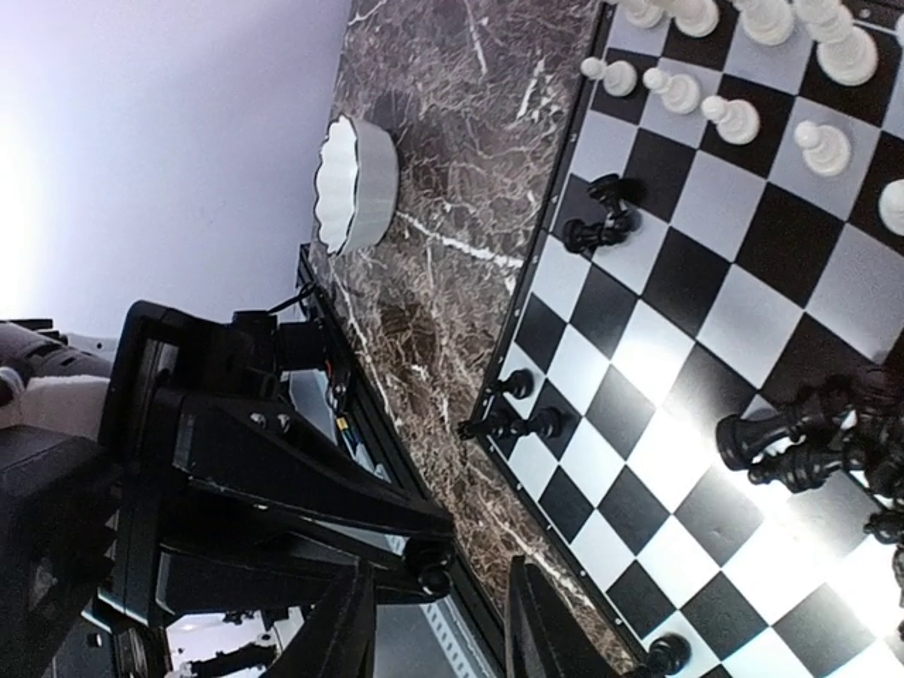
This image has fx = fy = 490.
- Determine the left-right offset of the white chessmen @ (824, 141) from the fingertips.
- Right: 109 millimeters.
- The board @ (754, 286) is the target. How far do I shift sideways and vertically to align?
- Right: 106 millimeters, up: 44 millimeters.
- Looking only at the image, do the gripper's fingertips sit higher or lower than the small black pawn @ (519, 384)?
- Lower.
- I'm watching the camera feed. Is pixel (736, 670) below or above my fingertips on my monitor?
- Below.
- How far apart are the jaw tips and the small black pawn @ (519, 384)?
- Approx. 167 millimeters.
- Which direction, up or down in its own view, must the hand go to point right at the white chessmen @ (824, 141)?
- Up.
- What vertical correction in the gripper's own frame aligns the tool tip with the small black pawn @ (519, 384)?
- Down: 43 millimeters.
